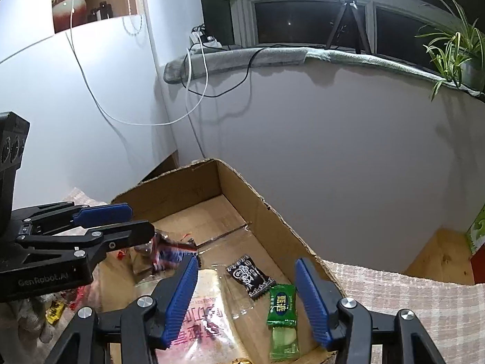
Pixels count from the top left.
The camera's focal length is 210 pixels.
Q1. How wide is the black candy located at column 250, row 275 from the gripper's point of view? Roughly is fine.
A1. 24mm

